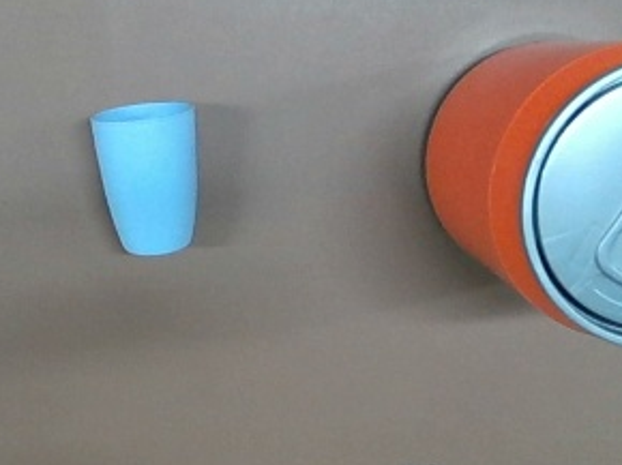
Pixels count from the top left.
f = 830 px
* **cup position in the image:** (149, 178)
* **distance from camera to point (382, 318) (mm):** 698
